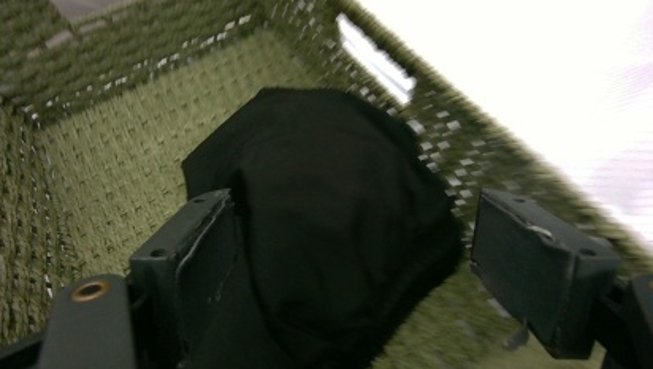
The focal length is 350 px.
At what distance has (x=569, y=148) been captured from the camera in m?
0.286

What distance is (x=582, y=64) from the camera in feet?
1.092

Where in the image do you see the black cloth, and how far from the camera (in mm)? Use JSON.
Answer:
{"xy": [333, 233], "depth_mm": 178}

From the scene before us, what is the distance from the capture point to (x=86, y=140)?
312 mm

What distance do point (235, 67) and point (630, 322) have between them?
13.86 inches

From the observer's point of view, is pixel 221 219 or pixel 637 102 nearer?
pixel 221 219

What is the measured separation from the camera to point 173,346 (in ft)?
0.227

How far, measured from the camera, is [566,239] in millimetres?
70

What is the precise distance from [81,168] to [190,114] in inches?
4.06

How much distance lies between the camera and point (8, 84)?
28.4cm

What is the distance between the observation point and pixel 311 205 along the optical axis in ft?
0.602

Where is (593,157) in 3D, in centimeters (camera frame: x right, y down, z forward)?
(22.0, -2.2, 28.0)

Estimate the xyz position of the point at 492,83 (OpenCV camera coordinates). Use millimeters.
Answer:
(159, -97, 328)

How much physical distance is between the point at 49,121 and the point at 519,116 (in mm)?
430

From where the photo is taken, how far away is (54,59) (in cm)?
29.1

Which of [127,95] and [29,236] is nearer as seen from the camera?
[29,236]

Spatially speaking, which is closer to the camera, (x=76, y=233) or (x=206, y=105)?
(x=76, y=233)

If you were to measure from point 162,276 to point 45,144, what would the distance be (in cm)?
33.4
